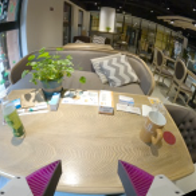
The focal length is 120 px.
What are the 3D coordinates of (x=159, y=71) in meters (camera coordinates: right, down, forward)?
(1.658, -0.773, 2.838)

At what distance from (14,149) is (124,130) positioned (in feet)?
1.671

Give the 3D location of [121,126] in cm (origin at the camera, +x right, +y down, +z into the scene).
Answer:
(11.5, 13.7, 54.9)

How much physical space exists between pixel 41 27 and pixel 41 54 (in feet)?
6.373

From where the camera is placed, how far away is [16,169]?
293 mm

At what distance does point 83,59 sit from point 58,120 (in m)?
1.236

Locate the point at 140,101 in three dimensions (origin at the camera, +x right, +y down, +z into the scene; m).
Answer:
(0.288, 0.015, 0.766)

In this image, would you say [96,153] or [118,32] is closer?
[96,153]

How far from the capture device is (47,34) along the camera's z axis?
222.8 cm

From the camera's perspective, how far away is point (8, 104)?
0.333 meters

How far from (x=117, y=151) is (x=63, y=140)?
227 millimetres

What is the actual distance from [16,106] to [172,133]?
3.010 feet

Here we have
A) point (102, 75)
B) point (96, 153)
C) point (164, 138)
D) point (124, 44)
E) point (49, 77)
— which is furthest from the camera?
point (124, 44)

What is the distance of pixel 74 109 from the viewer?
0.622 metres

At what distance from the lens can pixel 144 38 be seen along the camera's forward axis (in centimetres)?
547.4

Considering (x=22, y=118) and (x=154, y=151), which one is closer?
(x=154, y=151)

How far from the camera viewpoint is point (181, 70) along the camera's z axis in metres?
1.942

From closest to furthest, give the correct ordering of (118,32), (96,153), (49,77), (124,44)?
(96,153) → (49,77) → (124,44) → (118,32)

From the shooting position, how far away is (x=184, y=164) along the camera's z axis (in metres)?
0.373

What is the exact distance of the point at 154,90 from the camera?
2.718m

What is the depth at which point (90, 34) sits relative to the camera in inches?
171.22

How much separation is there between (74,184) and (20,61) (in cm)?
159.6

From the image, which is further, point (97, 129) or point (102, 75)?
point (102, 75)
